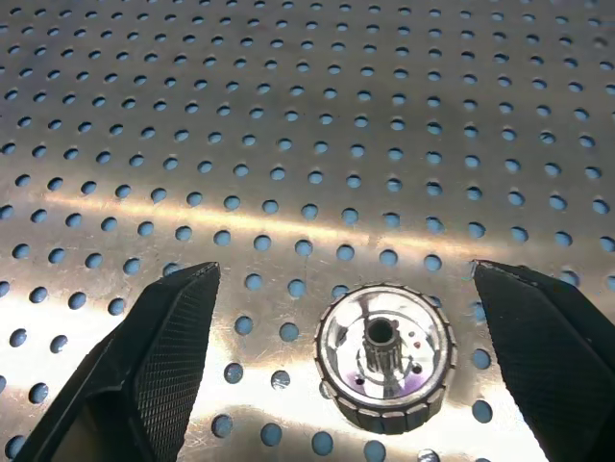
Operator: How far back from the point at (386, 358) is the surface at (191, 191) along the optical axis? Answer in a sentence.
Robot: Along the optical axis, the surface at (191, 191) is offset behind the point at (386, 358) by 7.1 centimeters.
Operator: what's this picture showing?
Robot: a round, knob-like part with a ribbed edge and a post in the middle sits on a shiny perforated metal surface, with two black gripper fingers at the edges.
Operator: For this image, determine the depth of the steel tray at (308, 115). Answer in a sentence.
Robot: The distance from the camera to the steel tray at (308, 115) is 21.5 centimeters.
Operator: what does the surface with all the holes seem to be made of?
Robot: shiny metal
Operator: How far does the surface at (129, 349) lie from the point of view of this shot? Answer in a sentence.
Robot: The surface at (129, 349) is at a depth of 6.2 centimeters.
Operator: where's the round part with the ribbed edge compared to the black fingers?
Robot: it's on the surface, between the two black fingers.
